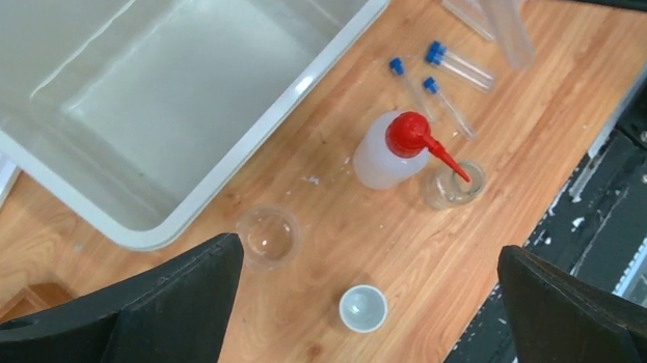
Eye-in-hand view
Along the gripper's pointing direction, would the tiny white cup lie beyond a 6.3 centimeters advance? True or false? true
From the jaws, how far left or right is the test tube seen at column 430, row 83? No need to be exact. 6 centimeters right
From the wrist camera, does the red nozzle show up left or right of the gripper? right
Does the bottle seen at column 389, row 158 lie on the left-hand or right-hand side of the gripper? right
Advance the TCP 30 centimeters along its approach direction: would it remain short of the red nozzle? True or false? false
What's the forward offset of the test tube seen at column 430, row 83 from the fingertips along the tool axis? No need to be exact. about 33 centimeters
